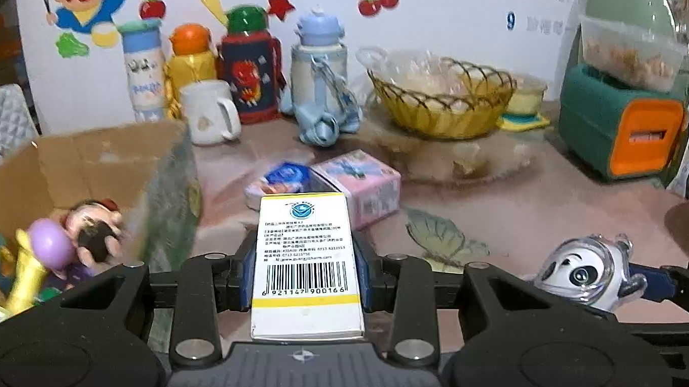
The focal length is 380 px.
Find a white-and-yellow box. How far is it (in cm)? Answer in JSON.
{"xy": [306, 257], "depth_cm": 10.7}
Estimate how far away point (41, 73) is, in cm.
68.6
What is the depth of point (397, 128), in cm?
60.2
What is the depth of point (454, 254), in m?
0.313
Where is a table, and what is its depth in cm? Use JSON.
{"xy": [556, 192], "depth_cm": 38.1}
